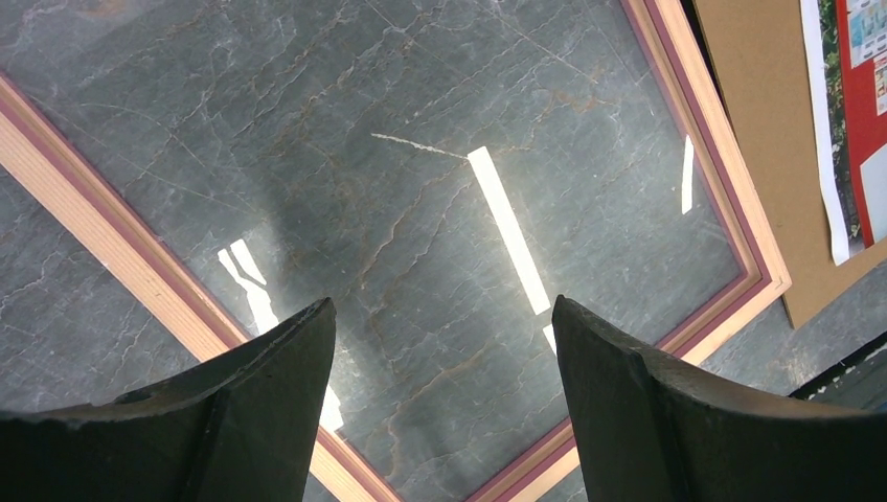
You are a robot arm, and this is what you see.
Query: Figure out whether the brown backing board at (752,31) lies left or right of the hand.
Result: Right.
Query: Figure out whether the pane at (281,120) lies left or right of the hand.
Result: Left.
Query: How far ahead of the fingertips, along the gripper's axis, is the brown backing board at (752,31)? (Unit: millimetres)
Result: 207 mm.
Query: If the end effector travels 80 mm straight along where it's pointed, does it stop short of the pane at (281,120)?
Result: Yep.
